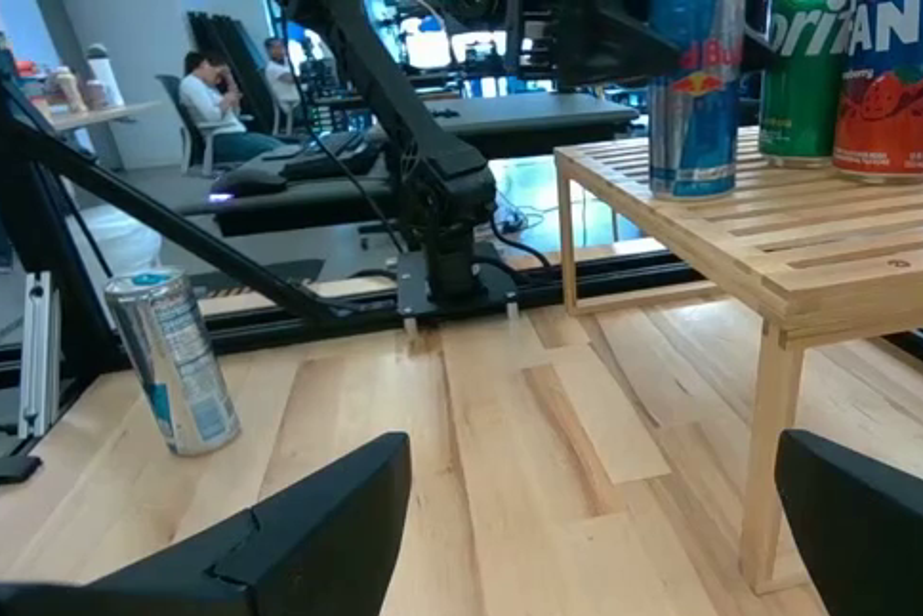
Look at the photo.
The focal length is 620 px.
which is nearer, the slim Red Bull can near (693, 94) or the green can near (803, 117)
slim Red Bull can
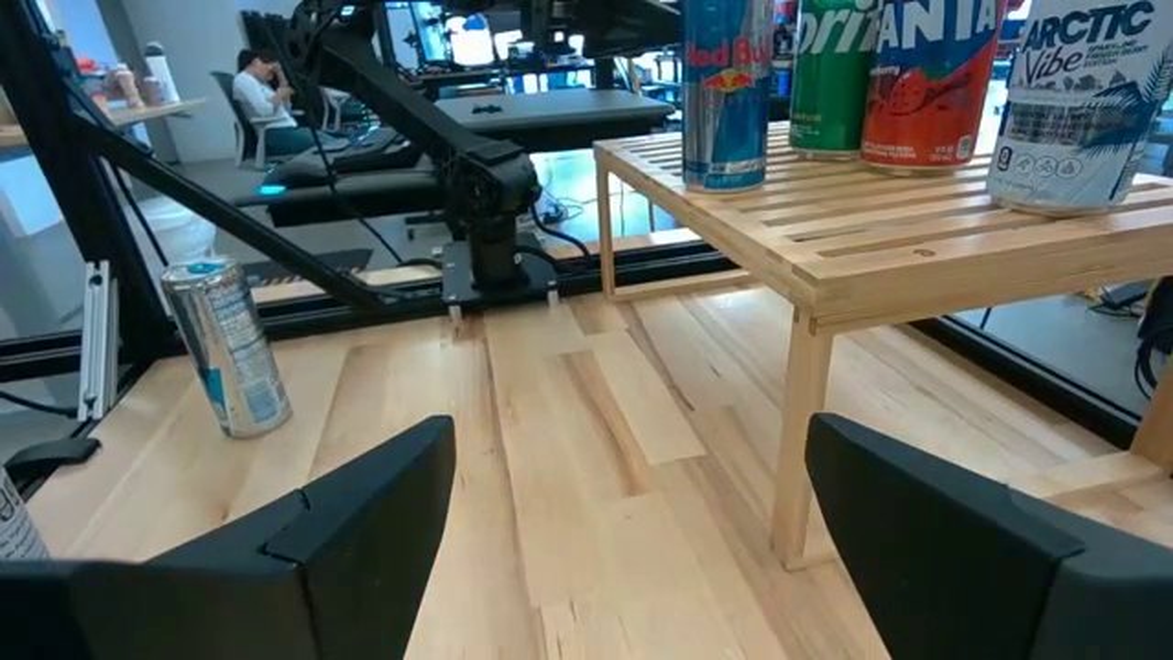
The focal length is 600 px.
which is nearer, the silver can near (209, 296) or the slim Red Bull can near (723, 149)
slim Red Bull can
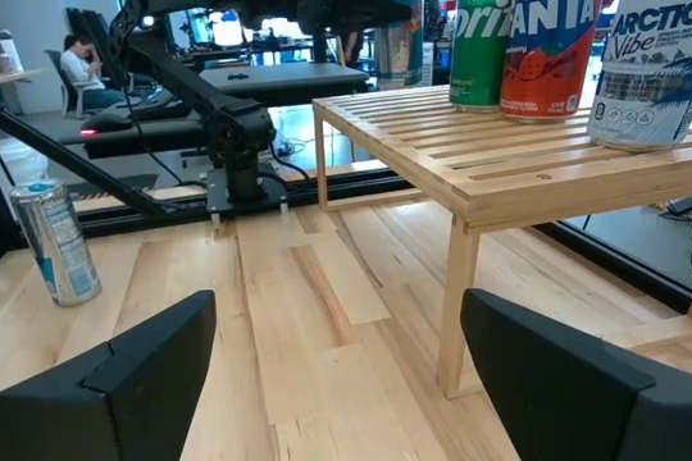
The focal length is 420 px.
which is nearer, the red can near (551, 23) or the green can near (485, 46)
red can
